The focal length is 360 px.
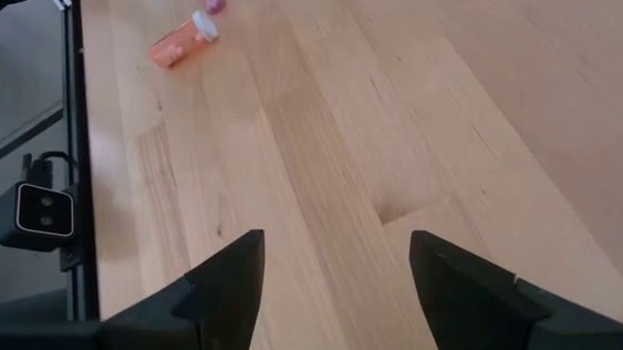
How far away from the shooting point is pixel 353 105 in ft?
0.846

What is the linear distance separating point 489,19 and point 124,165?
0.319 metres

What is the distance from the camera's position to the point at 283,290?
0.230 m

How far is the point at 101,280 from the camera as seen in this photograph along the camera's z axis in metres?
0.292

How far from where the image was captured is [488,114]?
22.0 cm

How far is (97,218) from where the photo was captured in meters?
0.318

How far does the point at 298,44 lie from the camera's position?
29.7 cm

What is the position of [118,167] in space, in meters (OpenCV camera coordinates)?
(-0.178, -0.007, 0.330)

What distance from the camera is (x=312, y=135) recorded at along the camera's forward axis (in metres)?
0.262

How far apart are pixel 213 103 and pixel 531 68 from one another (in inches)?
9.38

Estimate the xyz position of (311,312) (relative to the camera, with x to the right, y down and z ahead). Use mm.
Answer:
(0, 85, 219)

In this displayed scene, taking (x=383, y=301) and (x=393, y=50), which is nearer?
(x=383, y=301)

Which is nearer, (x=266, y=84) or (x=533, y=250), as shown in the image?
(x=533, y=250)

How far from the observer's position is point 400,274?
0.208m

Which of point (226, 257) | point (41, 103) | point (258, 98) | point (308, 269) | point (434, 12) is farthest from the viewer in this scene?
point (41, 103)

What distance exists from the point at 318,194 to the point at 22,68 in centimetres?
271.4

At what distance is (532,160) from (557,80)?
5.2 centimetres

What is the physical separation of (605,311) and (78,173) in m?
0.409

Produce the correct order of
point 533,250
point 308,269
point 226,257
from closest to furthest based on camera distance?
point 226,257 → point 533,250 → point 308,269

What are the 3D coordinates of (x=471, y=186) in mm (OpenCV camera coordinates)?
(94, 7, 209)

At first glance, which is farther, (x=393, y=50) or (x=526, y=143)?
(x=393, y=50)

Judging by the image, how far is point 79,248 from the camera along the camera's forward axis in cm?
30.4

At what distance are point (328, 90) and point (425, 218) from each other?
0.393 feet
